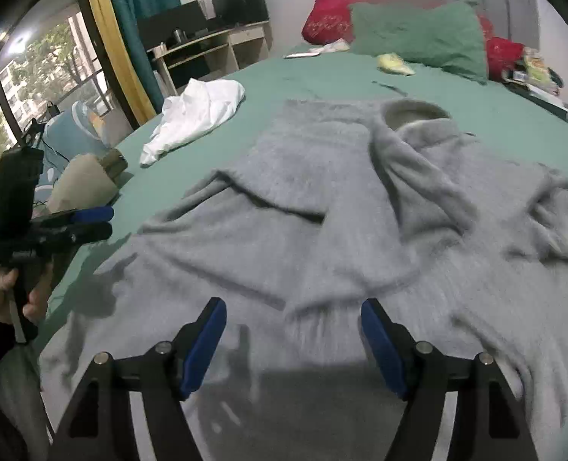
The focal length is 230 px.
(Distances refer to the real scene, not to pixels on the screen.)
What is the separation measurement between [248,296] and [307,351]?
0.232 ft

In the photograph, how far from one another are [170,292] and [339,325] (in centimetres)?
16.2

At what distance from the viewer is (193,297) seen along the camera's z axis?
0.661ft

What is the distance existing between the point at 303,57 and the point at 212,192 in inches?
39.07

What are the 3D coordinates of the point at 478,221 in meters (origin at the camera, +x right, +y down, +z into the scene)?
(0.210, -0.012, 0.187)

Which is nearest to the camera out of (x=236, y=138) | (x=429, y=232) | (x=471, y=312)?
(x=471, y=312)

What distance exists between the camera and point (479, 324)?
0.425ft

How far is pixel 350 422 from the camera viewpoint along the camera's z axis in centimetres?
11.6

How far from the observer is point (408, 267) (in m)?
0.179

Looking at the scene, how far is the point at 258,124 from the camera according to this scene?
0.438m

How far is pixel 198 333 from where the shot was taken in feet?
0.262

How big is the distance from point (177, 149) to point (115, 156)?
134 mm

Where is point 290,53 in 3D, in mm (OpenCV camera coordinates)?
(27, -920, 954)

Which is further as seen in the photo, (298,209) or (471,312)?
(298,209)

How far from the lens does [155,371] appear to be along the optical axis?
56 millimetres

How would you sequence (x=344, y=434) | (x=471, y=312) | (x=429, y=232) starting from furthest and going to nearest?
1. (x=429, y=232)
2. (x=471, y=312)
3. (x=344, y=434)

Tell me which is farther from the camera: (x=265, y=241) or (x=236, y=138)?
(x=236, y=138)

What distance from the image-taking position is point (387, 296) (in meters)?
0.171

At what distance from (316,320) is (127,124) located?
201.8cm

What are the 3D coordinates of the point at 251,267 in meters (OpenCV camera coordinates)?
(-0.031, 0.035, 0.215)

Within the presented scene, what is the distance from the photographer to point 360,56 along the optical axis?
759 mm

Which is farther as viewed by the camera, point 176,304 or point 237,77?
point 237,77

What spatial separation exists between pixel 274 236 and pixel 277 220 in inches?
0.79
